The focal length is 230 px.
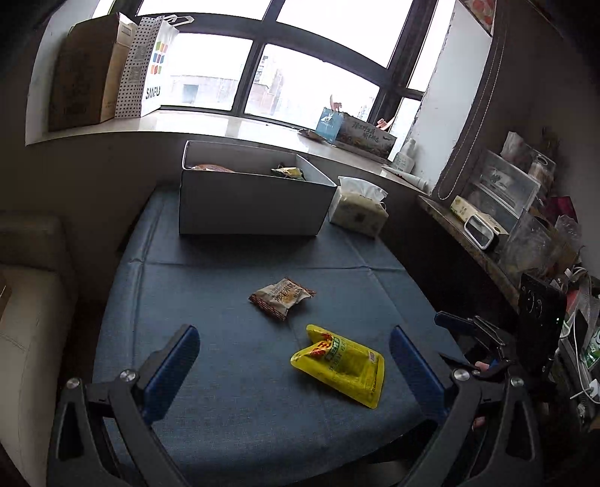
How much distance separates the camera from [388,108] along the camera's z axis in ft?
3.25

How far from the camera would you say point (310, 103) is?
0.97 meters

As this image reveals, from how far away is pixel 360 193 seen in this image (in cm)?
56.1

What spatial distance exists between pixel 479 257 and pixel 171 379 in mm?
752

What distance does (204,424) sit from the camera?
16.7 centimetres

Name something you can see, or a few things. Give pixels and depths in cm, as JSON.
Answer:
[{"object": "white box", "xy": [251, 204], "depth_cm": 38.9}]

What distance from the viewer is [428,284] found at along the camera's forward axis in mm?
1239

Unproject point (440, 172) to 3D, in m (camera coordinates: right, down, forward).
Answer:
(0.577, -0.348, 0.737)

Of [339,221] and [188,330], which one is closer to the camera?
[188,330]

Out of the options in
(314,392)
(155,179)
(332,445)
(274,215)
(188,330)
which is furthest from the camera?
(155,179)

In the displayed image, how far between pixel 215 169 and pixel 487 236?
0.78 metres

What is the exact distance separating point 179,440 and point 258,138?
0.67 m

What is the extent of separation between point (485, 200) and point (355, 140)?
24.92 inches

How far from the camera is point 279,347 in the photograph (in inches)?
10.52

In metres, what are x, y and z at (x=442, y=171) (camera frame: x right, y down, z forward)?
(0.580, -0.348, 0.731)

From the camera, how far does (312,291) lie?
0.34m

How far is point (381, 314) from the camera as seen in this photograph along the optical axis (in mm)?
367

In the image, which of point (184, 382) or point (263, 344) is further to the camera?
point (263, 344)
